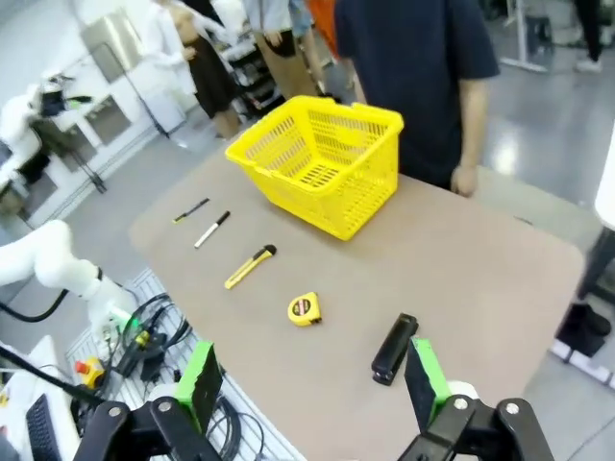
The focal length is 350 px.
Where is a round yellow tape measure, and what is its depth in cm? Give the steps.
Pixel: (304, 309)
Edges: (289, 314), (319, 306)
Apparent size = sqrt((319 - 289)^2 + (314 - 306)^2) = 31 px
Real size: about 5.9 cm
Depth = focal length * real size / apparent size = 350 * 5.9 / 31 = 66.6 cm
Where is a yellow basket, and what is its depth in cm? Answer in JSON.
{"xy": [321, 157], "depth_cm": 94.1}
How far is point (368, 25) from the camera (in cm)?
73.4
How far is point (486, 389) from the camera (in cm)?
45.5
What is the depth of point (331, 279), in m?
0.696
